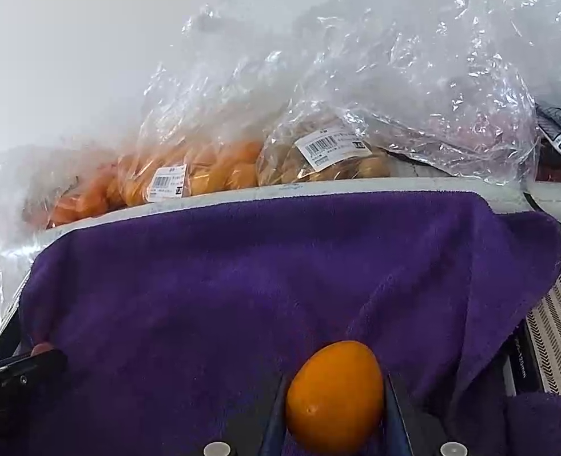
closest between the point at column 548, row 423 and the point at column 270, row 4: The point at column 548, row 423
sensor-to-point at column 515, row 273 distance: 0.131 metres
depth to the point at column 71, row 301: 0.249 metres
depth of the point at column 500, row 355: 0.116 metres
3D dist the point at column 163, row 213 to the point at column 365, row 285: 0.159 metres
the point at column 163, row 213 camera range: 0.256 metres
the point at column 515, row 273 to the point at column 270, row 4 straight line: 0.317 metres
